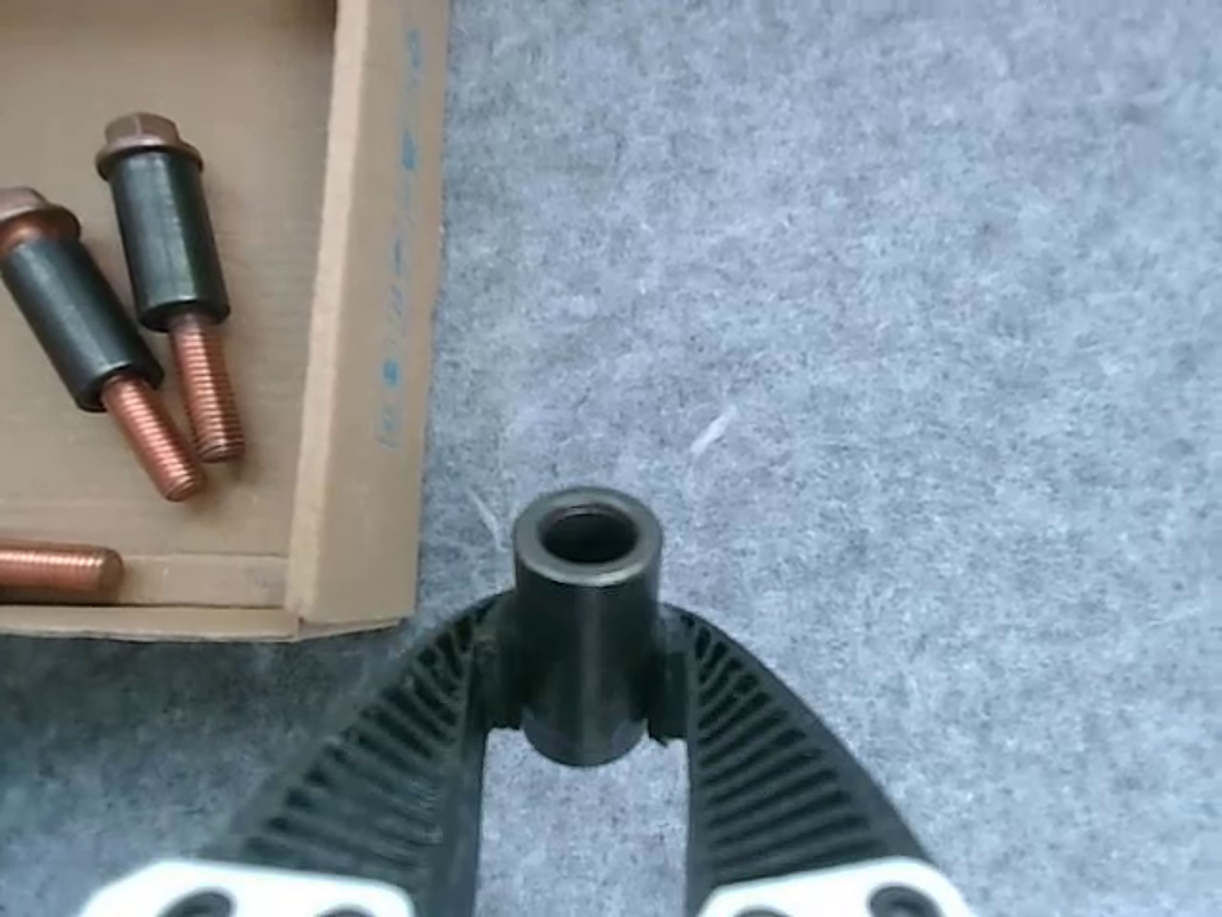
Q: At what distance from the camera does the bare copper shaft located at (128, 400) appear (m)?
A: about 0.180 m
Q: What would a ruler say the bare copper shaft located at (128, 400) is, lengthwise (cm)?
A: about 2.9 cm
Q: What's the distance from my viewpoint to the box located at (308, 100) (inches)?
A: about 7.9 in
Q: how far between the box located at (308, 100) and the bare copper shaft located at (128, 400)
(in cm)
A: about 8.0 cm
